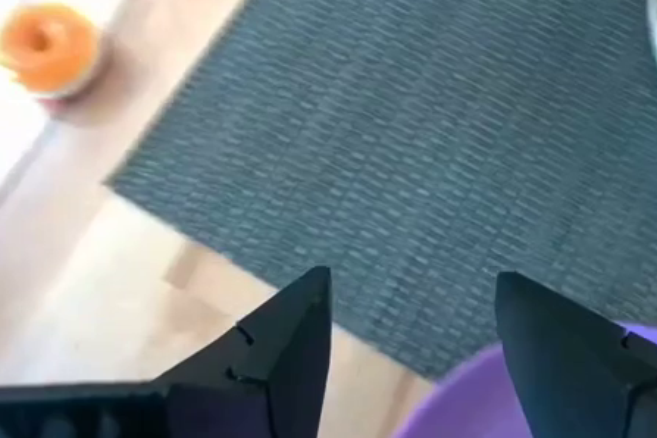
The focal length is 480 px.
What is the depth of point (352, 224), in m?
0.23
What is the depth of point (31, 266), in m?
0.22
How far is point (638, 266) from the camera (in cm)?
22.8
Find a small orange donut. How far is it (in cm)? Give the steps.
Pixel: (47, 47)
Endpoints: (9, 17), (89, 77)
Apparent size = √((89 − 9)² + (77 − 17)²) = 100 px
Real size ≈ 4.7 cm
Distance = focal length × real size / apparent size = 480 × 4.7 / 100 = 22.6 cm
